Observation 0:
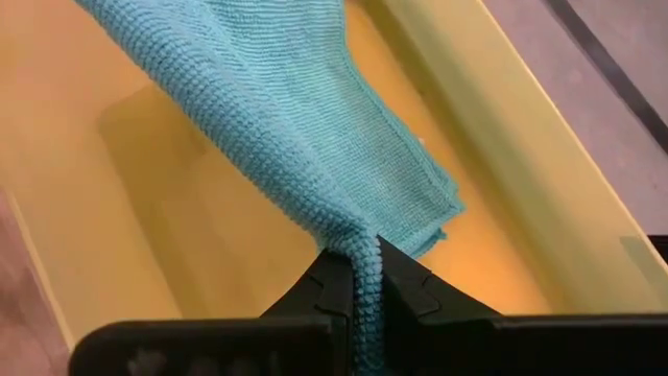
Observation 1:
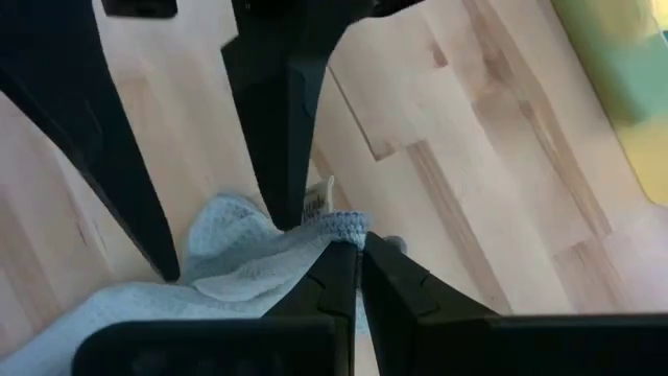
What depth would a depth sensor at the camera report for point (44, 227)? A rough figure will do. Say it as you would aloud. twenty-six centimetres
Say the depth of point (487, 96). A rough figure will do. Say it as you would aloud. twenty-seven centimetres
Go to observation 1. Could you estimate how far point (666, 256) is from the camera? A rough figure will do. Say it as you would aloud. twenty-seven centimetres
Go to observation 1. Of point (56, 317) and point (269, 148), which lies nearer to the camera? point (269, 148)
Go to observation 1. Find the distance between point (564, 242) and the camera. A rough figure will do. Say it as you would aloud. twenty-seven centimetres
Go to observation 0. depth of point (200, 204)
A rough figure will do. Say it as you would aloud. eighteen centimetres
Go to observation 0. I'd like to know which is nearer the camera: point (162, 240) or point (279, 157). point (279, 157)
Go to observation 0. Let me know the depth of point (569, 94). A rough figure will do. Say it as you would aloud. seventy-one centimetres
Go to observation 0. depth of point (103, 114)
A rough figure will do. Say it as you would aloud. eighteen centimetres
